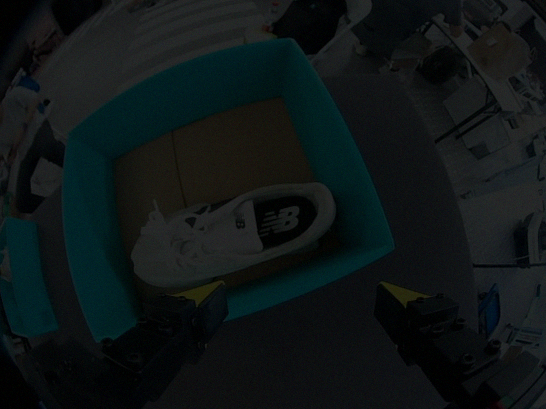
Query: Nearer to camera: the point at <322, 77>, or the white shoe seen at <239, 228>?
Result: the white shoe seen at <239, 228>
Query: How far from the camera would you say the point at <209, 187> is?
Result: 0.318 m
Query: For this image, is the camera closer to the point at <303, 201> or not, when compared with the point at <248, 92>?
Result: yep
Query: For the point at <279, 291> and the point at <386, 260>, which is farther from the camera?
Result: the point at <386, 260>
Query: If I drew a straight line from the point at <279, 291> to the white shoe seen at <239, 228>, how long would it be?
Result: 0.073 m
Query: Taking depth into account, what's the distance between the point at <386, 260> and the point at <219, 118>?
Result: 0.380 m
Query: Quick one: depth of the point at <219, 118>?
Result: 0.339 m
